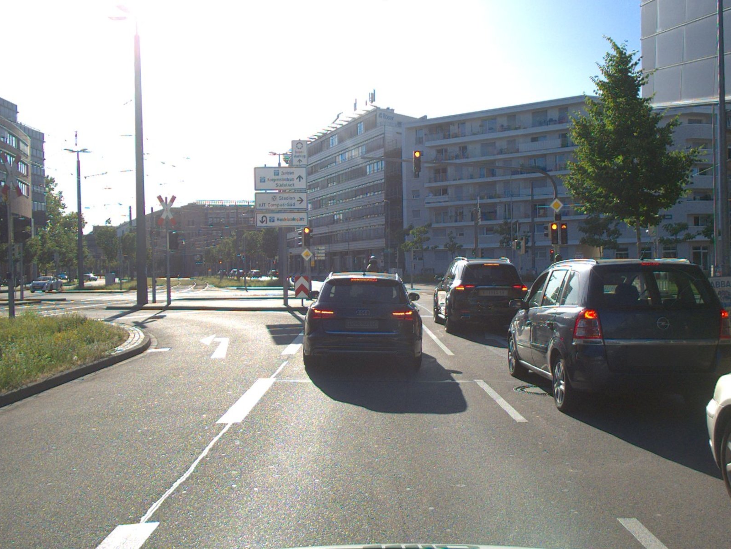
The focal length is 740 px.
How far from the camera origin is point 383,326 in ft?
34.3

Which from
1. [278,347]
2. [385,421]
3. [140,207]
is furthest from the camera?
[140,207]

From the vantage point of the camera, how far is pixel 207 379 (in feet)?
34.4

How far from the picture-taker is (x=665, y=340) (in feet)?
23.3

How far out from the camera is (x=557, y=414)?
7649 millimetres

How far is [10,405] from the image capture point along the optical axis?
357 inches

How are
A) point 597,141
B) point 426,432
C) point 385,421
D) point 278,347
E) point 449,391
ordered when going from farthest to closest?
1. point 597,141
2. point 278,347
3. point 449,391
4. point 385,421
5. point 426,432

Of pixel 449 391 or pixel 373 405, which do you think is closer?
pixel 373 405

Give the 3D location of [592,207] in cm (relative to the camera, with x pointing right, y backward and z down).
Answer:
(659, -2126, -186)

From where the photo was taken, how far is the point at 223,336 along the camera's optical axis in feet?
57.5

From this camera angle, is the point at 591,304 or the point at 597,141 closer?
the point at 591,304

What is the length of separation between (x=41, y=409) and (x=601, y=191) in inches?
662

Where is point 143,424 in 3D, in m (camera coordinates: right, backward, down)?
(-2.22, -7.44, 1.43)

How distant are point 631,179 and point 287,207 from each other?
1301cm

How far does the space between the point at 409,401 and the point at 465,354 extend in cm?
509

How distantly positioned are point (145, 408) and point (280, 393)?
1.56m

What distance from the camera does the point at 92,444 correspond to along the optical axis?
6690 millimetres

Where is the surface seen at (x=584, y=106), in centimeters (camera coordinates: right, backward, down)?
(616, -2062, -450)

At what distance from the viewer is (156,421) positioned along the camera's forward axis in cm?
761

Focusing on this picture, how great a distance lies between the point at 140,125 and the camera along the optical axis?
109ft

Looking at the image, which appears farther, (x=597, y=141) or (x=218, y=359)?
(x=597, y=141)

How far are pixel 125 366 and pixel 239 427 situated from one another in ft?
19.8

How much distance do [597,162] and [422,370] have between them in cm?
1134
